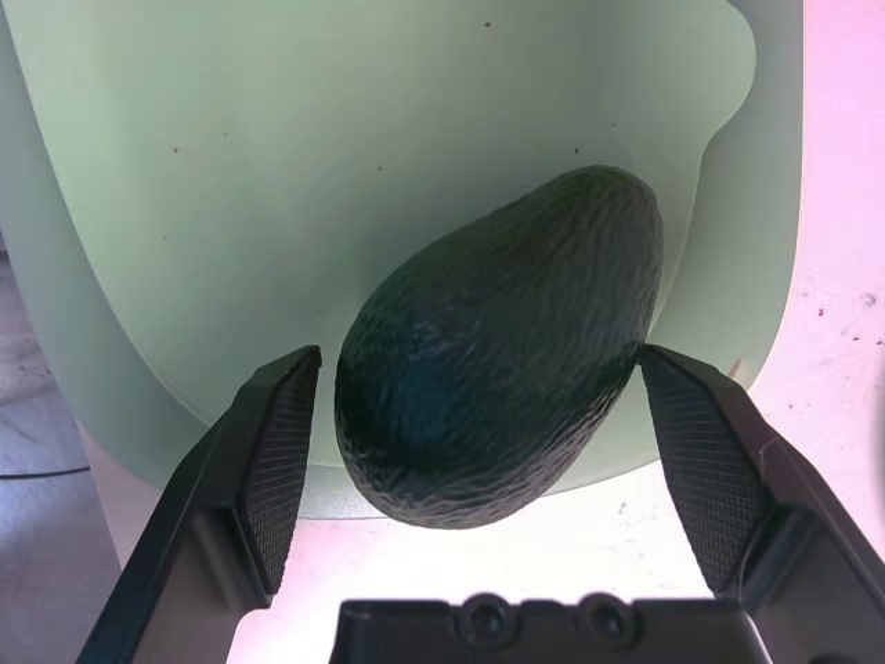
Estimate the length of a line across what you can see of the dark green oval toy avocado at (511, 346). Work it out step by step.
Real span ≈ 5.6 cm
Edge pixels: (400, 267), (608, 414)
Apparent span = √((608 - 400)² + (414 - 267)²) = 255 px
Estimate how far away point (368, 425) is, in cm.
10.8
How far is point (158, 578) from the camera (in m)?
0.068
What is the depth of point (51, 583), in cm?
109.1
